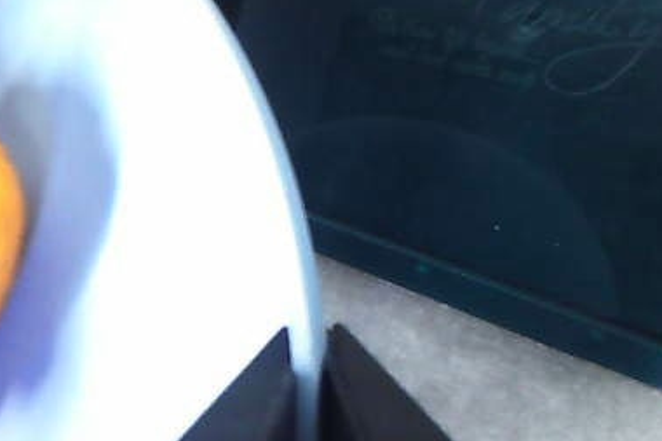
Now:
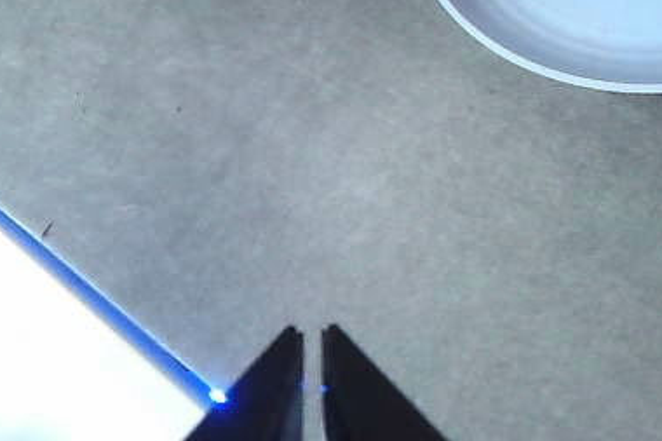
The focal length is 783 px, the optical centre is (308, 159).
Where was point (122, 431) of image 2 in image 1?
out of view
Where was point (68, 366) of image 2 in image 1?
out of view
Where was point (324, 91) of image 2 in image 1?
hidden
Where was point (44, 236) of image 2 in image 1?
out of view
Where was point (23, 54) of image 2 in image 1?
out of view
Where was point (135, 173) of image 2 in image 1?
out of view
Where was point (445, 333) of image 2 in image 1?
out of view
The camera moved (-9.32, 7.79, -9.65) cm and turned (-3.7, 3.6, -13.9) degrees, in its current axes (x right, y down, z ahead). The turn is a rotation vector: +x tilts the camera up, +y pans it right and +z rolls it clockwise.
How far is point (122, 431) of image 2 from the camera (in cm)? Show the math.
Match in image 1: out of view, so can't triangulate
Estimated depth ≈ 36.7 cm
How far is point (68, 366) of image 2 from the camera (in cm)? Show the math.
Match in image 1: out of view, so can't triangulate
Estimated depth ≈ 38.7 cm
